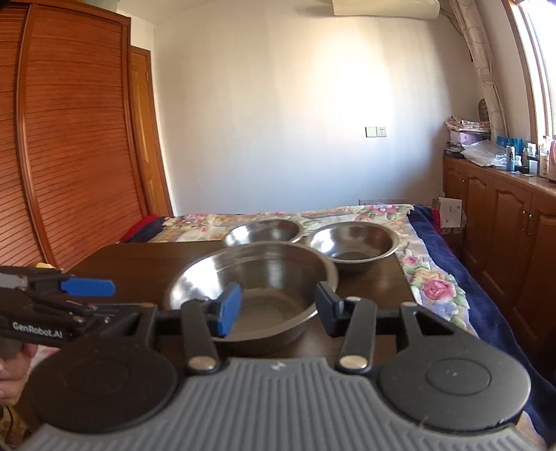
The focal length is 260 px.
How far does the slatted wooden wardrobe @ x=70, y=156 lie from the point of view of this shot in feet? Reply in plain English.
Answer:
Somewhere near 2.8 ft.
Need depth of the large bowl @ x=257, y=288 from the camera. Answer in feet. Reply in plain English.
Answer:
Looks like 1.1 ft.
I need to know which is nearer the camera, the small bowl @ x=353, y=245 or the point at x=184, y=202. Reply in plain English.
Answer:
The small bowl @ x=353, y=245 is closer to the camera.
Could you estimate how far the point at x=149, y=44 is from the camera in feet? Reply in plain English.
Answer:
The camera is 6.2 ft from the point at x=149, y=44.
